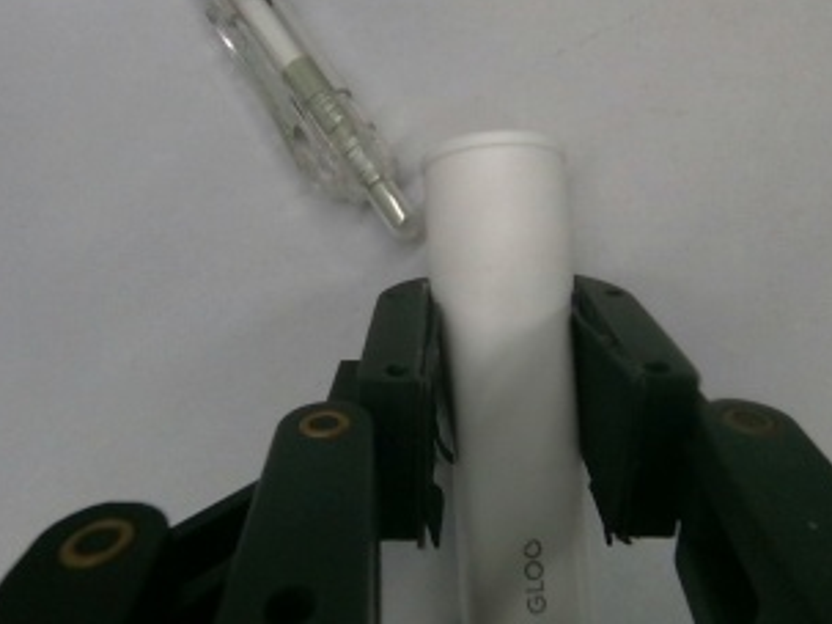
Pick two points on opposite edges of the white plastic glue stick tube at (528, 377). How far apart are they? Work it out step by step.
Physical size ≈ 1.6 cm
Edge pixels: (455, 382), (573, 375)
Size in pixels = √((573 - 455)² + (382 - 375)²) = 118 px
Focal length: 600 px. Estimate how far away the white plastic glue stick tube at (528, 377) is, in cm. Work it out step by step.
Depth = focal length × physical size / size in pixels = 600 × 1.6 / 118 = 8.1 cm
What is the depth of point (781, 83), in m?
0.118
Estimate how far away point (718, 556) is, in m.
0.064
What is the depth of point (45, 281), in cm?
11.5
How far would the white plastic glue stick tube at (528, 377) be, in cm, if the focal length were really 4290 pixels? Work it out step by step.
Depth = focal length × physical size / size in pixels = 4290 × 1.6 / 118 = 58.2 cm
